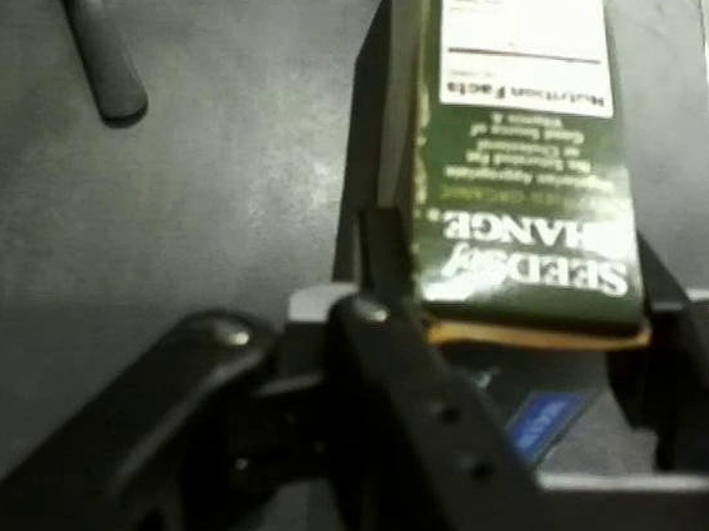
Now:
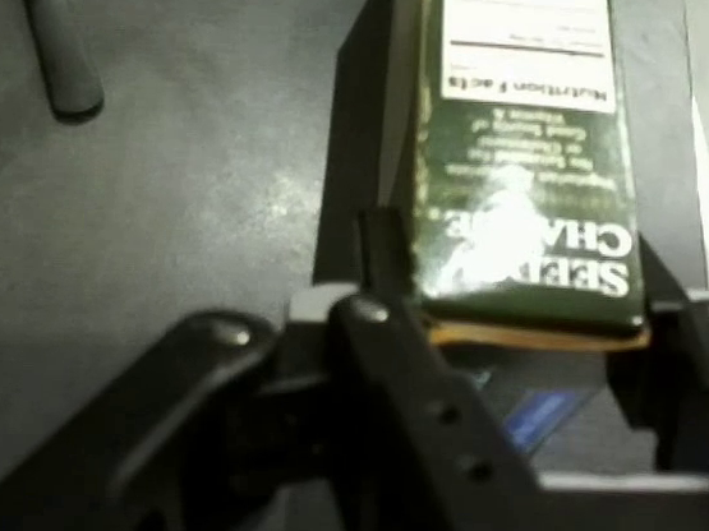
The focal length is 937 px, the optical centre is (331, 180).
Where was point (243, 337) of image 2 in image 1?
on the gripper
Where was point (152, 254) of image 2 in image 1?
[204, 247]
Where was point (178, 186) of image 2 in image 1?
[223, 181]
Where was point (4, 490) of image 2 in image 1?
on the gripper
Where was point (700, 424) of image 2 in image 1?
on the gripper
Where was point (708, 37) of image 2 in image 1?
out of view
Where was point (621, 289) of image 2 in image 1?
moved
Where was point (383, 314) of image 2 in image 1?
on the gripper
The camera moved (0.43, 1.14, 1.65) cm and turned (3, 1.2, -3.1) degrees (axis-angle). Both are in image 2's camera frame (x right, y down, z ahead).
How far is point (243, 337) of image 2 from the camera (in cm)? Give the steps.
Match in image 1: it moves with the camera, so can't triangulate
Depth by eye: about 11.8 cm
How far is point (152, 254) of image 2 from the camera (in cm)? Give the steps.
Match in image 1: (204, 247)
Lens distortion: small
Without the rotation = (204, 247) rotated by (-3, -1.2, 3.1) degrees = (178, 289)
Parallax in y = 289 - 254 = 35 px
Pixels from centre = 289 - 180 = 109 px
Depth = (focal length * move down - pixels from centre * move ahead) / parallax = (937 * 1.14 - 109 * 1.65) / 35 = (1068.18 - 179.85) / 35 = 888.33 / 35 = 25.4 cm
